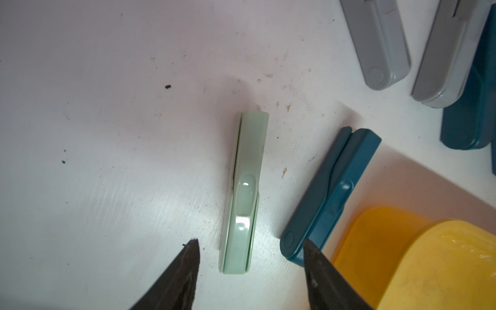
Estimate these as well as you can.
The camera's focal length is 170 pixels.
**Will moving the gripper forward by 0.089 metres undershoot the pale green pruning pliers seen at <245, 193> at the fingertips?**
no

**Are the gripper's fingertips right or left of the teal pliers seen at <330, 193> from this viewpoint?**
left

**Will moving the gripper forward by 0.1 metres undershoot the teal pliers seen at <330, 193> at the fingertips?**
no

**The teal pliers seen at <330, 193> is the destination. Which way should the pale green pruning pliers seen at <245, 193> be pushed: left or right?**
right

